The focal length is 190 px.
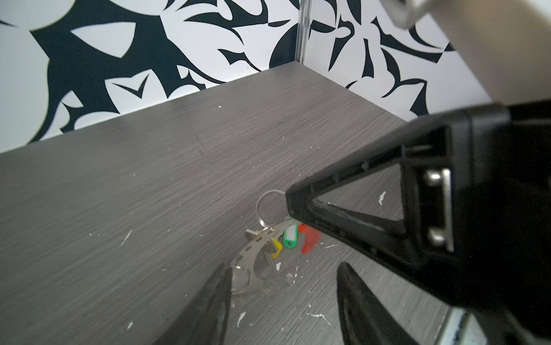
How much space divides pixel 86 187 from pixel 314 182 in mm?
459

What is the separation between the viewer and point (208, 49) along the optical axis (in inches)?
22.76

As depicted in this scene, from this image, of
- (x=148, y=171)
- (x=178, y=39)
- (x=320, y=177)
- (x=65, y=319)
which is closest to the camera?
(x=320, y=177)

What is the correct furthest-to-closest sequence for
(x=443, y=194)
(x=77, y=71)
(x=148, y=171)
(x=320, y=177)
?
1. (x=77, y=71)
2. (x=148, y=171)
3. (x=320, y=177)
4. (x=443, y=194)

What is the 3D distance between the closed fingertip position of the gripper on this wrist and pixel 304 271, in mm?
218

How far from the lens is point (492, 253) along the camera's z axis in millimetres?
62

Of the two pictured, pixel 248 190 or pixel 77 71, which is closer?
pixel 248 190

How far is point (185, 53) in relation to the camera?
1.788ft

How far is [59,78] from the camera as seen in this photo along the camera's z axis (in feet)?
1.36

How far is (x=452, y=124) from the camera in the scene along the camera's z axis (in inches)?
2.40

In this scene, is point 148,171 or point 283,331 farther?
point 148,171

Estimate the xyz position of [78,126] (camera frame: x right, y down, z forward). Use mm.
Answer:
(-506, -89, 475)

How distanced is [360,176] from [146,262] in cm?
33.3

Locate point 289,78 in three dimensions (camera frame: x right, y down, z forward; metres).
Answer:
(0.026, -0.283, 0.679)

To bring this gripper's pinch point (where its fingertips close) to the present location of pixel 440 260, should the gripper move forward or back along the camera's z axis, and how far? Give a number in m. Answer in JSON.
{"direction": "back", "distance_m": 0.024}

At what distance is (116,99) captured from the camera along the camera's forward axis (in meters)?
0.50

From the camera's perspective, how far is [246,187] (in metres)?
0.38

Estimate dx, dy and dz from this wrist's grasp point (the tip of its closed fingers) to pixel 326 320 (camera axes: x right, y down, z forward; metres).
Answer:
(0.058, 0.139, 0.157)

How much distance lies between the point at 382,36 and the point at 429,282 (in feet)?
2.22

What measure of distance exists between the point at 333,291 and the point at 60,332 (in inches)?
13.40

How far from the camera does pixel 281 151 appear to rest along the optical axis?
0.44 metres

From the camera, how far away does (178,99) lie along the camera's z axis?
0.56 meters

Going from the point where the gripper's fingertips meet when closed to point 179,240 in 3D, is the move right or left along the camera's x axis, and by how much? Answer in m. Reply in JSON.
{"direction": "left", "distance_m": 0.162}

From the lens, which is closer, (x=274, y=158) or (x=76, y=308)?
(x=76, y=308)

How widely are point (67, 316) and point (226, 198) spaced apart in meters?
0.23

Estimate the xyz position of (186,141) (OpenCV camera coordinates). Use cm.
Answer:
(-22.6, -5.2, 44.9)

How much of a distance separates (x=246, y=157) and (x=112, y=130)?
0.34 meters
